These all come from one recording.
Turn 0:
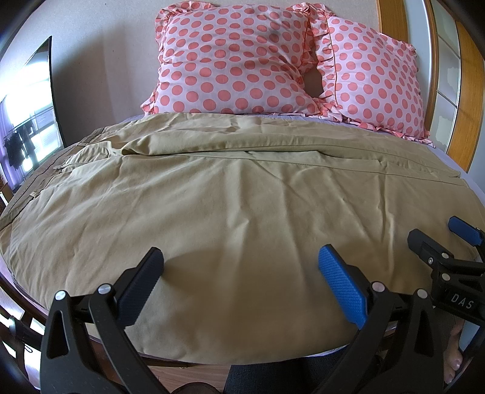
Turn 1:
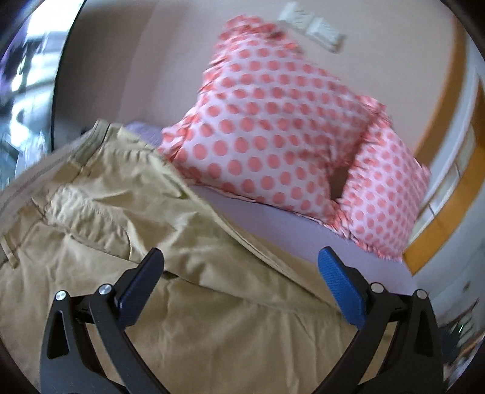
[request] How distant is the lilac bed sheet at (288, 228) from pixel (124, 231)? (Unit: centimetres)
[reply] roughly 29.9 centimetres
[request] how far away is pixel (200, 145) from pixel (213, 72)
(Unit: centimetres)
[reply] roughly 21.1 centimetres
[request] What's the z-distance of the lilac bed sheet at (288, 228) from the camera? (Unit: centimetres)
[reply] roughly 36.9 centimetres
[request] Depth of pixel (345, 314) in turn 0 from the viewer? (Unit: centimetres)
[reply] roughly 6.5 centimetres
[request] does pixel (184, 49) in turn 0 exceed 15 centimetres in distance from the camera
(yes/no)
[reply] yes
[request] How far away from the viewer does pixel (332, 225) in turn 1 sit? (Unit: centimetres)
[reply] roughly 45.9 centimetres
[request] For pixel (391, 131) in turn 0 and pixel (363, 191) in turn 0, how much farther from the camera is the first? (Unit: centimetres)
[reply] roughly 21.6 centimetres
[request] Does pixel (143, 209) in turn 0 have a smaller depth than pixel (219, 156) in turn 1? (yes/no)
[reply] yes
